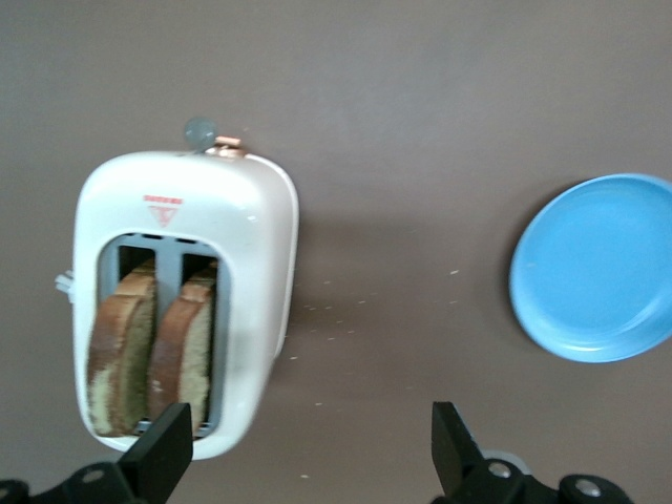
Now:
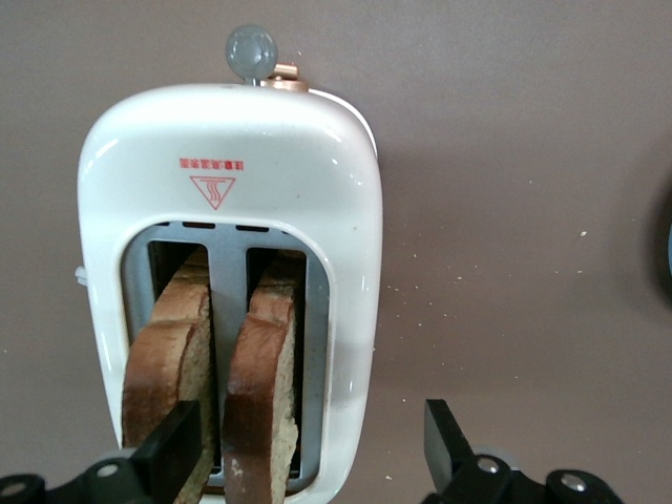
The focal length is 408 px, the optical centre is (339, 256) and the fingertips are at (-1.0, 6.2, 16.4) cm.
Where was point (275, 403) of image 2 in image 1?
[187, 349]
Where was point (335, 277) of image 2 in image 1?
[235, 275]
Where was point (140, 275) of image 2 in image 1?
[110, 267]
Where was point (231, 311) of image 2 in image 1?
[169, 295]
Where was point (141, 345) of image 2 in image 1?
[105, 305]
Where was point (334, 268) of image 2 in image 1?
[234, 268]
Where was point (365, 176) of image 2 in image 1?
[258, 213]
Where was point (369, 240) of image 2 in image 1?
[259, 253]
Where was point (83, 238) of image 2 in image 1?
[75, 242]
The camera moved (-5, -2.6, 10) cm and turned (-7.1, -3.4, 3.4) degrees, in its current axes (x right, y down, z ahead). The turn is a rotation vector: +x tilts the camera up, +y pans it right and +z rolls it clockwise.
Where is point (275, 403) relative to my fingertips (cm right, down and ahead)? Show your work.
Same point in image 1: (187, 349)
Lens distortion: small
Corrected for the turn = (187, 349) rotated by (7.1, 3.4, -3.4) degrees = (221, 303)
Parallax in y = 303 - 403 = -100 px
Pixels from centre = 303 - 256 = 47 px
Depth = (focal length * move down - pixels from centre * move ahead) / parallax = (408 * (-2.6) - 47 * 10) / (-100) = (-1060.8 - 470) / (-100) = -1530.8 / (-100) = 15.3 cm
Right of the camera = (x - centre x) * depth / focal length = (275 - 339) * 15.3 / 408 = -2.4 cm
Down from the camera = (y - centre y) * depth / focal length = (403 - 256) * 15.3 / 408 = 5.5 cm
From the fingertips = (right, down, depth) - fingertips = (-2.4, 5.5, 15.3) - (-1.0, 6.2, 16.4) = (-1.4, -0.7, -1.1) cm
Is that point where the fingertips would close? yes
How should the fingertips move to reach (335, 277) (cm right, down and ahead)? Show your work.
Same point in image 1: (235, 275)
Lens distortion: small
Corrected for the turn = (235, 275) rotated by (7.1, 3.4, -3.4) degrees = (260, 230)
Parallax in x = 260 - 335 = -75 px
Pixels from centre = 260 - 339 = -79 px
Depth = (focal length * move right - pixels from centre * move ahead) / parallax = (408 * (-5) - (-79) * 10) / (-75) = (-2040 - (-790)) / (-75) = -1250 / (-75) = 16.7 cm
Right of the camera = (x - centre x) * depth / focal length = (335 - 339) * 16.7 / 408 = -0.2 cm
Down from the camera = (y - centre y) * depth / focal length = (277 - 256) * 16.7 / 408 = 0.9 cm
From the fingertips = (right, down, depth) - fingertips = (-0.2, 0.9, 16.7) - (-1.0, 6.2, 16.4) = (0.8, -5.3, 0.3) cm
Is that point where the fingertips would close? no
